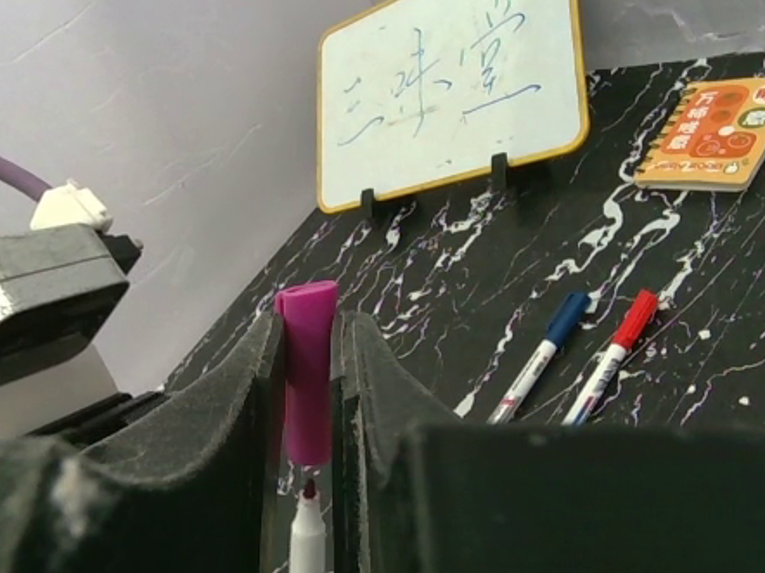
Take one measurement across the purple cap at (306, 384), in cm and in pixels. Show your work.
Actual size ≈ 3.9 cm
Edges: (306, 284), (306, 464)
Size in the image = 464 - 284 = 180 px
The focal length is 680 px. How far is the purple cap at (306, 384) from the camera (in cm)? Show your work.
Depth = focal length · actual size / size in the image = 680 · 3.9 / 180 = 14.7 cm
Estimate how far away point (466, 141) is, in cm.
60.0
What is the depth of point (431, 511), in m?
0.032
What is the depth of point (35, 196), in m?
0.216
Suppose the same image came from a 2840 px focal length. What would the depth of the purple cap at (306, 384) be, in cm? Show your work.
Depth = focal length · actual size / size in the image = 2840 · 3.9 / 180 = 61.5 cm
